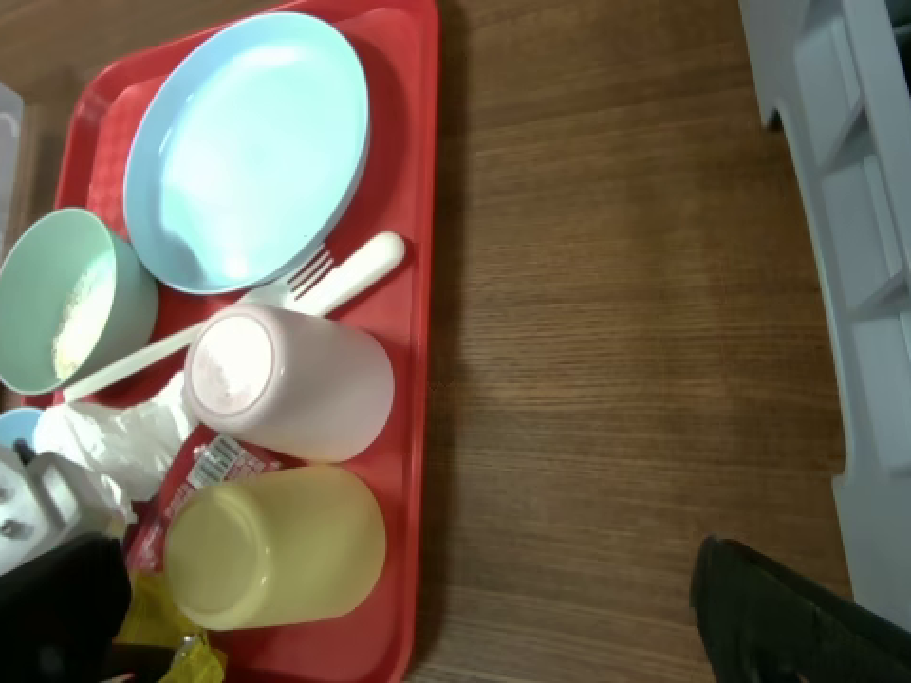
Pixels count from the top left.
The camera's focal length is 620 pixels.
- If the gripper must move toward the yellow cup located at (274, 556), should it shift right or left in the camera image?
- left
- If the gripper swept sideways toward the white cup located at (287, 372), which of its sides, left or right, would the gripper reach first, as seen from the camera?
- right
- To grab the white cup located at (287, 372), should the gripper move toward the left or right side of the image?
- left
